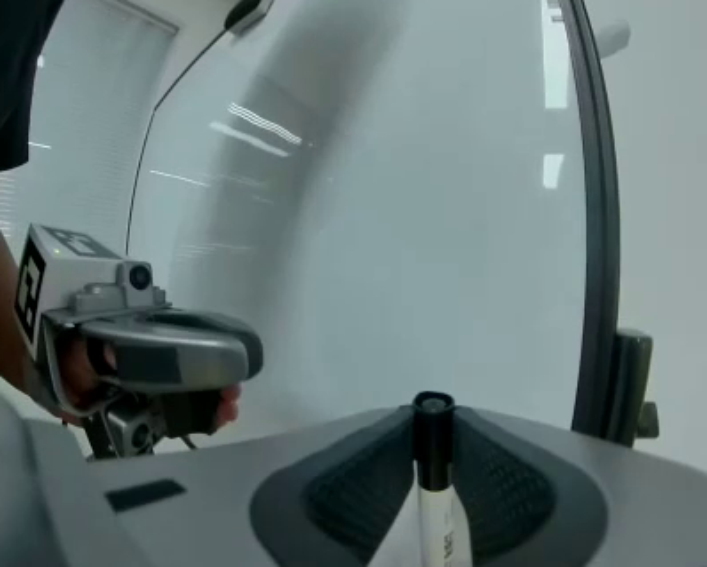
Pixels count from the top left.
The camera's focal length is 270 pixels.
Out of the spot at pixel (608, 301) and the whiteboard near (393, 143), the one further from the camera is the whiteboard near (393, 143).
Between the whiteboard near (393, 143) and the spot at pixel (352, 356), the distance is 7.1 inches.
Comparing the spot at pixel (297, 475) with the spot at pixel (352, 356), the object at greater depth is the spot at pixel (352, 356).
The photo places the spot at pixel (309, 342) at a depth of 10.3 inches.
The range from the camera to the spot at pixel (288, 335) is 11.1 inches.
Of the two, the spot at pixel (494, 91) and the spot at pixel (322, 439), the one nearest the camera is the spot at pixel (322, 439).
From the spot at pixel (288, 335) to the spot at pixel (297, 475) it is 9.0 inches.
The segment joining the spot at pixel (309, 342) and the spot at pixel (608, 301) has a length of 9.6 inches.
